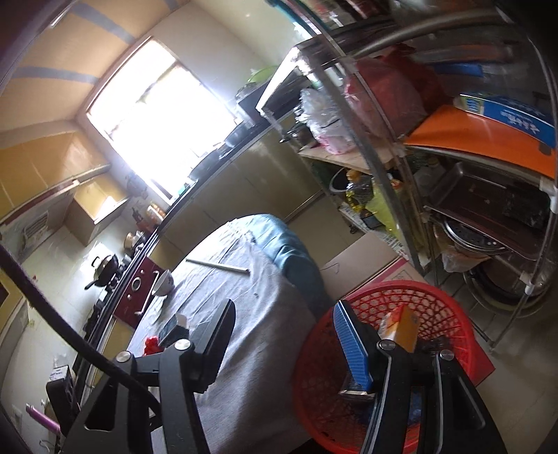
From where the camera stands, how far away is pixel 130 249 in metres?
1.75

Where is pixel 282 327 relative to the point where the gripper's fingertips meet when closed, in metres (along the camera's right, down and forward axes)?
(-0.001, 0.075, 0.151)

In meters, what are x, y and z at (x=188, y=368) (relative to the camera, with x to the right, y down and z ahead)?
(-0.036, 0.047, 0.068)

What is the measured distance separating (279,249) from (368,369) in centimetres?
34.7

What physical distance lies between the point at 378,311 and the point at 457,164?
430 millimetres

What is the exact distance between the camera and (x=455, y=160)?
388mm

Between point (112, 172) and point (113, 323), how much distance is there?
1829mm

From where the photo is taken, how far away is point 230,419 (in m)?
0.21

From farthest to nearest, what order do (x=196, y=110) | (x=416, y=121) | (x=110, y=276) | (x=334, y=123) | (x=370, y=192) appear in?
(x=196, y=110)
(x=110, y=276)
(x=370, y=192)
(x=334, y=123)
(x=416, y=121)

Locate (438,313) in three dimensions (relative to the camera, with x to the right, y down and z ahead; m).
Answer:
(0.209, 0.089, 0.221)

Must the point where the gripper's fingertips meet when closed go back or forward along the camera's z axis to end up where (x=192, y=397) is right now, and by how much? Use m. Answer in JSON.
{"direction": "back", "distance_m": 0.076}

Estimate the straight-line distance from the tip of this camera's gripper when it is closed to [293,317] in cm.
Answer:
17.6

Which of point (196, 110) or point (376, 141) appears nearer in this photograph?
point (376, 141)

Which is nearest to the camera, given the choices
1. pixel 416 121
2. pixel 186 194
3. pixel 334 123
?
pixel 416 121

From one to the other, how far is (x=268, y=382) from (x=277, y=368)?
2.4 centimetres

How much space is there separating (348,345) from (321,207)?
5.353 feet

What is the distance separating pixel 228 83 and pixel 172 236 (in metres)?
1.57

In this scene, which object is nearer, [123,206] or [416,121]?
[416,121]

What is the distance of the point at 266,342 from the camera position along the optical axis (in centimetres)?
27.0

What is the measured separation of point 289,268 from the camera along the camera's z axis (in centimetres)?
34.9

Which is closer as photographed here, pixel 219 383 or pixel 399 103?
pixel 219 383

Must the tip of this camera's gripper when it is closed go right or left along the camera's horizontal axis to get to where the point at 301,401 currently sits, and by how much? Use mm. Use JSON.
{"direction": "right", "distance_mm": 24}

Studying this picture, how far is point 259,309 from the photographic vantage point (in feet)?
1.08

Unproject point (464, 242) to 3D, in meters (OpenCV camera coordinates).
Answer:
(0.349, -0.008, 0.303)

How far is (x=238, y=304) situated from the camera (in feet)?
1.27

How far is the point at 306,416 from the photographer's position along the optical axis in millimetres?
208

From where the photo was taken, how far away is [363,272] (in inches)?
18.84
